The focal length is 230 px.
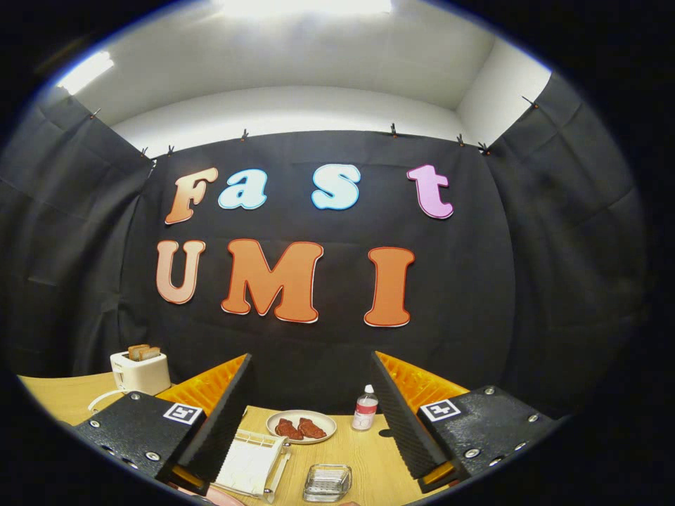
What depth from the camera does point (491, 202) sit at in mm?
831

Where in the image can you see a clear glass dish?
(327, 482)

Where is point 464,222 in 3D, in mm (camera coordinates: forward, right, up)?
(811, 509, 142)

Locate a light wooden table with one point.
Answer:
(360,457)

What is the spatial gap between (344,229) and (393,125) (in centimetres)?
75.2

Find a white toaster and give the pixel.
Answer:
(139, 370)

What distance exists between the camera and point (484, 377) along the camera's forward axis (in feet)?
2.06

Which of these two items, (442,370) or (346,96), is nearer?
(442,370)

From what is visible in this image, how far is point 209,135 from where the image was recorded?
41.78 inches

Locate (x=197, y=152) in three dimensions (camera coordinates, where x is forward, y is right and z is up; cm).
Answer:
(95.8, -72.5, 63.7)

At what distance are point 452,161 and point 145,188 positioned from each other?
5.203 ft

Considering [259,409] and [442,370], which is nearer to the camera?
[259,409]

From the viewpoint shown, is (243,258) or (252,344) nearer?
(252,344)

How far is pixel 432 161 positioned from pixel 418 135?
0.19m

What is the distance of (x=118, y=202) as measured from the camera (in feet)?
2.35

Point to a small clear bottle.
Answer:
(365,409)

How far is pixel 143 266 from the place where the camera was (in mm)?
780

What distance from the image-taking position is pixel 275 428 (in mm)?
438

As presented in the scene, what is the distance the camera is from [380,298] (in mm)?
726

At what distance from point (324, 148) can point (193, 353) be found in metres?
1.12

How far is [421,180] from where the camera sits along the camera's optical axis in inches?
33.97

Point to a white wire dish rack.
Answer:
(253, 465)
